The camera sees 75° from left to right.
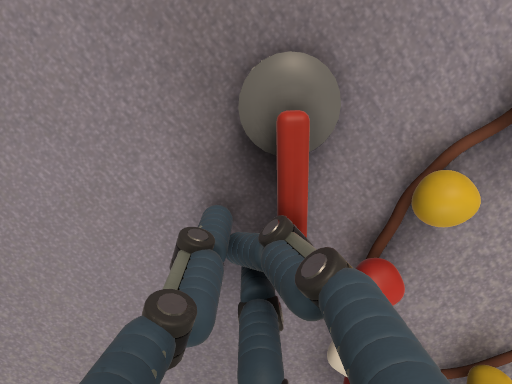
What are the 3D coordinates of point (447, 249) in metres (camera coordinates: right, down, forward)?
(0.108, 0.033, 0.190)

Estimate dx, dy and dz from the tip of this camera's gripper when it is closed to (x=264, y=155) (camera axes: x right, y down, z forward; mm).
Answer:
(7, -41, 5)

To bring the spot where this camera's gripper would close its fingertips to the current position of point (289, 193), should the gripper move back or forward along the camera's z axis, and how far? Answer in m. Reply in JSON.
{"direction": "back", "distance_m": 0.027}

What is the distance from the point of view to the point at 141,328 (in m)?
0.085

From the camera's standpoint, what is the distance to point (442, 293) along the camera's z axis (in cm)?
20.1

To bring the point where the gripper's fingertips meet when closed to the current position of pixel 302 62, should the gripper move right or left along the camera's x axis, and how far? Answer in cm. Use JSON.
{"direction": "right", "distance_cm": 2.2}

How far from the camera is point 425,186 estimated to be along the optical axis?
151 millimetres

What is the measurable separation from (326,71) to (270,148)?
1.54 inches

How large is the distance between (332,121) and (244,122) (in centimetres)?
3.8

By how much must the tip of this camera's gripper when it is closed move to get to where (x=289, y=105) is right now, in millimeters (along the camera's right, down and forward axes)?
(17, -59, -25)

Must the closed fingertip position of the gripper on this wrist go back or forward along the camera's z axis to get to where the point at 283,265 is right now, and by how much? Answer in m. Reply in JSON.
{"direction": "back", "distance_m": 0.059}

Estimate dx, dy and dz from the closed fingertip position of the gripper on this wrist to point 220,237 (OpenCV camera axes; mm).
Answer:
(-12, -4, -24)

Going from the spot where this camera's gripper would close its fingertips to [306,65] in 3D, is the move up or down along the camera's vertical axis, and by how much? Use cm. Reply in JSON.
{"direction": "up", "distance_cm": 7.4}

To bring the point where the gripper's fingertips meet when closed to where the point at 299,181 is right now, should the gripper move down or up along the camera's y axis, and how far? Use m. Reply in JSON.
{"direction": "up", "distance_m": 0.027}

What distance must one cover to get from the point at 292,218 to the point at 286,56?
0.218 feet

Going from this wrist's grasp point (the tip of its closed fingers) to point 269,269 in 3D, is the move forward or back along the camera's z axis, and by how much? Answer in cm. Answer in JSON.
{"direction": "back", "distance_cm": 5.1}

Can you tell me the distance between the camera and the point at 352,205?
0.591 ft

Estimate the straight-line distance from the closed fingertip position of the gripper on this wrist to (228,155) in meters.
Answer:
0.043

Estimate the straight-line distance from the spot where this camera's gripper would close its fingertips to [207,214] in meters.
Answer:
0.024

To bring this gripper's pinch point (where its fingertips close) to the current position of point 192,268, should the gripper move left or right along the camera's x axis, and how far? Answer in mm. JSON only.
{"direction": "left", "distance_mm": 19}
